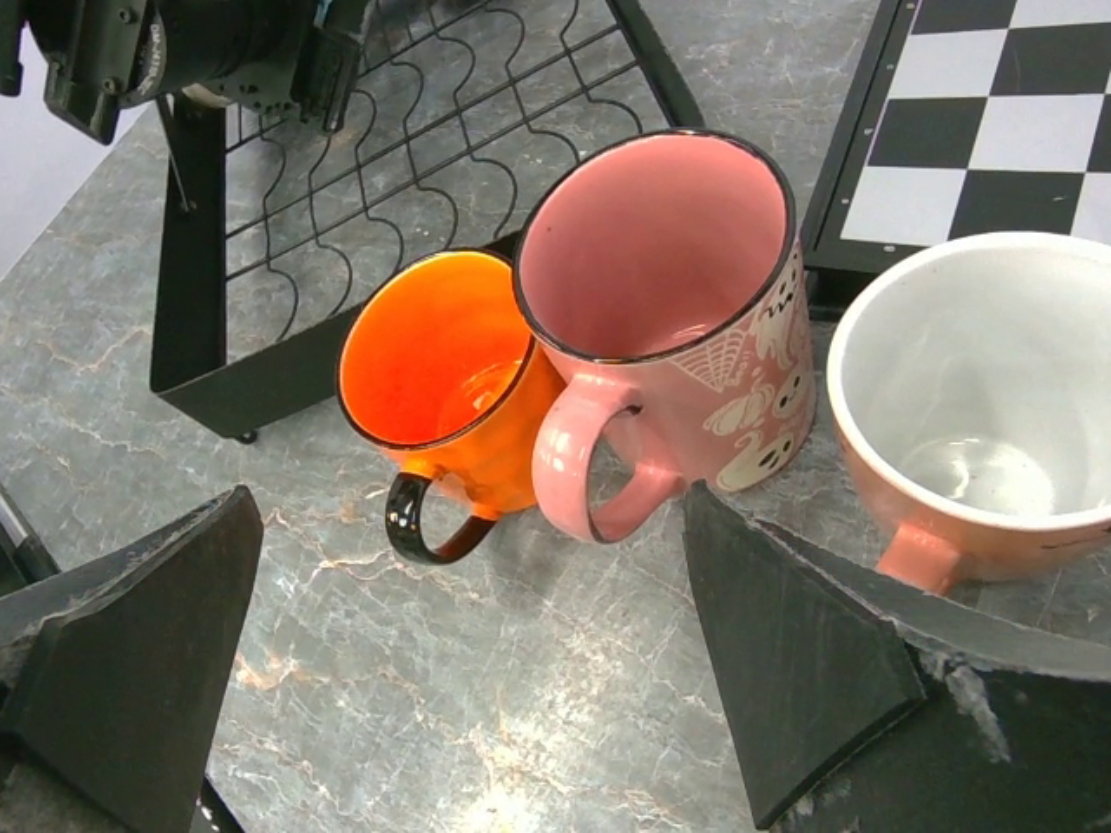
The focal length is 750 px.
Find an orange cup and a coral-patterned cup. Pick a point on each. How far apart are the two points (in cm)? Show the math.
Orange cup: pixel (447, 377), depth ≈ 34.4 cm
Coral-patterned cup: pixel (657, 282), depth ≈ 29.2 cm
Difference in the image plane ≈ 9.1 cm
Depth difference = 34.4 − 29.2 = 5.2 cm
Total distance = √(difference in the image plane² + depth difference²) = √(9.1² + 5.2²) = 10.5 cm
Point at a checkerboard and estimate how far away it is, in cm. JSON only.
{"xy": [1035, 120], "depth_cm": 27.6}
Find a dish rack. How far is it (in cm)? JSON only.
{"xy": [509, 85], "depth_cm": 43.8}
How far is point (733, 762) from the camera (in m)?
0.260
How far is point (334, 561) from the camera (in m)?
0.369
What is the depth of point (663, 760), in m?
0.270
